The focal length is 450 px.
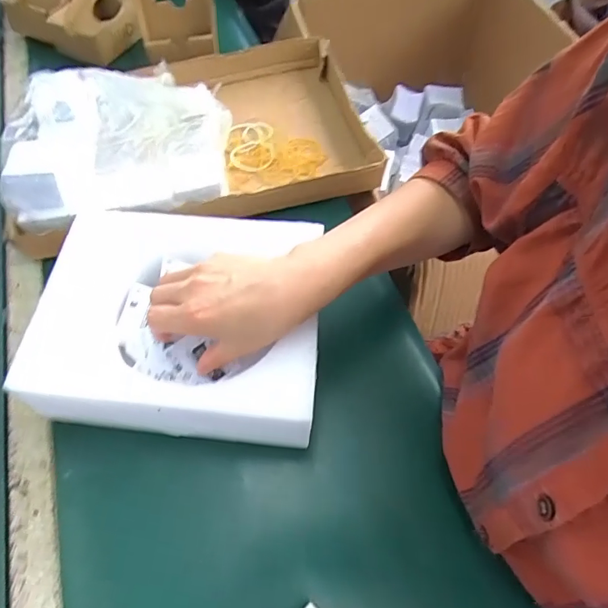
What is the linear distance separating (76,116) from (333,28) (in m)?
0.577

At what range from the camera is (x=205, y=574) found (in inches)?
14.07

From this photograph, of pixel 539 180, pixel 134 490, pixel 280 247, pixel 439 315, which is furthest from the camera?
pixel 439 315

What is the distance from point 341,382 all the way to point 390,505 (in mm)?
115

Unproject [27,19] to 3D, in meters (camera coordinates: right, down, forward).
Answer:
(-0.412, -0.423, 0.636)

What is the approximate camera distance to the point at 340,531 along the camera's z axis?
39.4 cm

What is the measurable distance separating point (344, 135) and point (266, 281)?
40.8cm

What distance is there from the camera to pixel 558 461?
24.9cm

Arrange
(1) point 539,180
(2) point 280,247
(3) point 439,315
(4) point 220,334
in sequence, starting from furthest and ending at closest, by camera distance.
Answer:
(3) point 439,315
(2) point 280,247
(4) point 220,334
(1) point 539,180

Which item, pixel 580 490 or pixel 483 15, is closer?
pixel 580 490

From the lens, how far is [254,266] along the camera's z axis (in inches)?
13.51

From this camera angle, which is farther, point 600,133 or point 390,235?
point 390,235

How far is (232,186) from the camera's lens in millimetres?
525

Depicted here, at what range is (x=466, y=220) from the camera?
1.279 ft

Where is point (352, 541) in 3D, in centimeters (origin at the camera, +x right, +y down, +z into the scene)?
(3.9, 20.1, 38.9)

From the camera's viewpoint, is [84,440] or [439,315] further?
[439,315]

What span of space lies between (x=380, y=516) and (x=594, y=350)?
237 mm

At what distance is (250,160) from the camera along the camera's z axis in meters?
0.543

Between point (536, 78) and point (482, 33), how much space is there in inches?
37.34

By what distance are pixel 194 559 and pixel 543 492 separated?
0.264 metres

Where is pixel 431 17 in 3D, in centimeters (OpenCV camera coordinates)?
(25.3, -58.3, 96.5)

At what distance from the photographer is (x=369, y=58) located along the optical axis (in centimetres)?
106.1

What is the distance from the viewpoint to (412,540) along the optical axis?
38.5cm
